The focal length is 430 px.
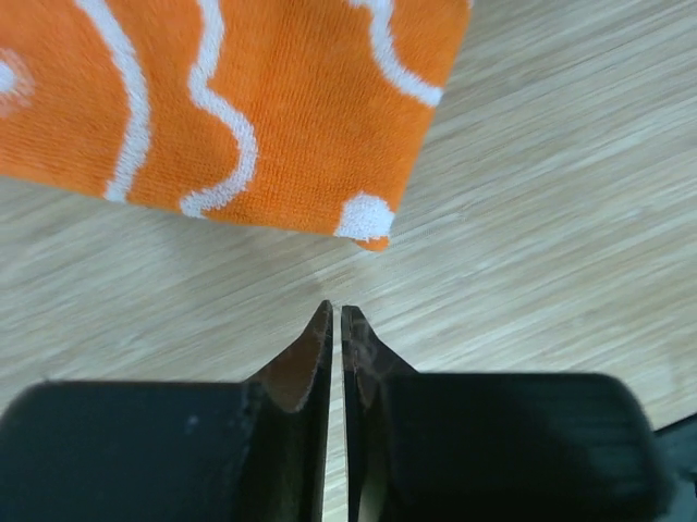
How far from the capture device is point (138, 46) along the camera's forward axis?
12.1 cm

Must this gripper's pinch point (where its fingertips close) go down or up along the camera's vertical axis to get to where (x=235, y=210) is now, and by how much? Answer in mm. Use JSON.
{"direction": "up", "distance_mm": 36}

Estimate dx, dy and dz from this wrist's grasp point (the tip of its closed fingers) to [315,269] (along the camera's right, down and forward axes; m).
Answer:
(-0.010, -0.016, 0.021)

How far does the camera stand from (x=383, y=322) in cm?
18.3

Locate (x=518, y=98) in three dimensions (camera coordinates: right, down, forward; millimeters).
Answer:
(64, -62, 159)

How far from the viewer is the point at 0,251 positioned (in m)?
0.149

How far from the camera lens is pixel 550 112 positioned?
0.535ft

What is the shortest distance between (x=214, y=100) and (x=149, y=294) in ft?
0.257

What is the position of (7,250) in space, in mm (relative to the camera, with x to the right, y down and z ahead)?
(-121, -5, 149)

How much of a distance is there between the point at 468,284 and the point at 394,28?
104 mm

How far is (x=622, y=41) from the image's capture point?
0.158 meters

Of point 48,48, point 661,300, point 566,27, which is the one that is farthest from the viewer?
point 661,300

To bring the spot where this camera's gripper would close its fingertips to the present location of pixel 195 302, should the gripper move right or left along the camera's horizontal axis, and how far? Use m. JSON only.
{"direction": "left", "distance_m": 0.057}

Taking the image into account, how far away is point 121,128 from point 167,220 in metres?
0.037

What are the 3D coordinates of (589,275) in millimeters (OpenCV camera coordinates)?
(108, 6, 192)

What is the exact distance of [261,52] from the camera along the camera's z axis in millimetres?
129

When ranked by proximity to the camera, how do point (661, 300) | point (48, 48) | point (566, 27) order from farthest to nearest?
1. point (661, 300)
2. point (566, 27)
3. point (48, 48)

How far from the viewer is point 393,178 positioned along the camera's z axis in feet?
0.478

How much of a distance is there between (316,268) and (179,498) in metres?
0.142

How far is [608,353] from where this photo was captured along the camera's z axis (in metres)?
0.209

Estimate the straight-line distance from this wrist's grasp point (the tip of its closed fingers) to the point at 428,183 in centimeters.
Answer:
6.2

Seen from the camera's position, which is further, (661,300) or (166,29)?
(661,300)

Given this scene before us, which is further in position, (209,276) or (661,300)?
(661,300)

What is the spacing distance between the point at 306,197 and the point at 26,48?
0.286ft

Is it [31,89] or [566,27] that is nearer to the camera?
[31,89]

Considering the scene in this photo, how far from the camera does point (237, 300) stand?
0.556 ft
